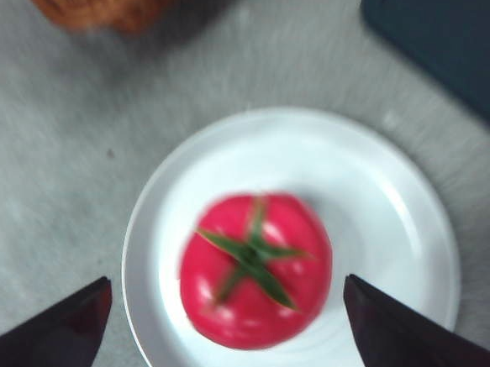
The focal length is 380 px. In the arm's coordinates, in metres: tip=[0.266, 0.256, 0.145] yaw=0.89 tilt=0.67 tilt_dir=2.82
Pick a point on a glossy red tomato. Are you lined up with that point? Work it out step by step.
Glossy red tomato: at (255, 270)
Going straight down, the gripper lands at: (258, 289)
Error right in the picture ≈ -0.001 m
Error up in the picture ≈ 0.009 m
Picture right, in the arm's axes = (cos(yaw), sin(yaw)) = (cos(0.89), sin(0.89)) = (0.629, 0.777)
Picture up, in the arm's axes = (-sin(yaw), cos(yaw)) = (-0.777, 0.629)
Move = error right × picture right + error up × picture up = -0.001 × (0.629, 0.777) + 0.009 × (-0.777, 0.629) = (-0.008, 0.005) m
Target = tip + move = (0.266, 0.256) + (-0.008, 0.005) = (0.258, 0.261) m
Distance to move = √((-0.008)² + 0.005²) = 0.009 m
Lined up (within 0.02 m)? 0.009 < 0.02, so yes
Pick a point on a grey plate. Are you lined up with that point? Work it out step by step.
Grey plate: at (397, 207)
Going straight down, the gripper lands at: (258, 289)
Error right in the picture ≈ 0.071 m
Error up in the picture ≈ 0.047 m
Picture right, in the arm's axes = (cos(yaw), sin(yaw)) = (cos(0.89), sin(0.89)) = (0.629, 0.777)
Picture up, in the arm's axes = (-sin(yaw), cos(yaw)) = (-0.777, 0.629)
Move = error right × picture right + error up × picture up = 0.071 × (0.629, 0.777) + 0.047 × (-0.777, 0.629) = (0.008, 0.085) m
Target = tip + move = (0.266, 0.256) + (0.008, 0.085) = (0.274, 0.341) m
Distance to move = √(0.008² + 0.085²) = 0.085 m
Lined up (within 0.02 m)? 0.085 ≥ 0.02, so no
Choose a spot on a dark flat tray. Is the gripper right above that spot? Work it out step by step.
Dark flat tray: at (439, 39)
Going straight down, the gripper lands at: (258, 289)
Error right in the picture ≈ 0.102 m
Error up in the picture ≈ 0.149 m
Picture right, in the arm's axes = (cos(yaw), sin(yaw)) = (cos(0.89), sin(0.89)) = (0.629, 0.777)
Picture up, in the arm's axes = (-sin(yaw), cos(yaw)) = (-0.777, 0.629)
Move = error right × picture right + error up × picture up = 0.102 × (0.629, 0.777) + 0.149 × (-0.777, 0.629) = (-0.052, 0.173) m
Target = tip + move = (0.266, 0.256) + (-0.052, 0.173) = (0.214, 0.429) m
Distance to move = √((-0.052)² + 0.173²) = 0.181 m
Lined up (within 0.02 m)? 0.181 ≥ 0.02, so no
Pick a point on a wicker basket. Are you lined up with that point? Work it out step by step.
Wicker basket: at (103, 9)
Going straight down, the gripper lands at: (258, 289)
Error right in the picture ≈ -0.088 m
Error up in the picture ≈ 0.158 m
Picture right, in the arm's axes = (cos(yaw), sin(yaw)) = (cos(0.89), sin(0.89)) = (0.629, 0.777)
Picture up, in the arm's axes = (-sin(yaw), cos(yaw)) = (-0.777, 0.629)
Move = error right × picture right + error up × picture up = -0.088 × (0.629, 0.777) + 0.158 × (-0.777, 0.629) = (-0.178, 0.031) m
Target = tip + move = (0.266, 0.256) + (-0.178, 0.031) = (0.088, 0.287) m
Distance to move = √((-0.178)² + 0.031²) = 0.181 m
Lined up (within 0.02 m)? 0.181 ≥ 0.02, so no
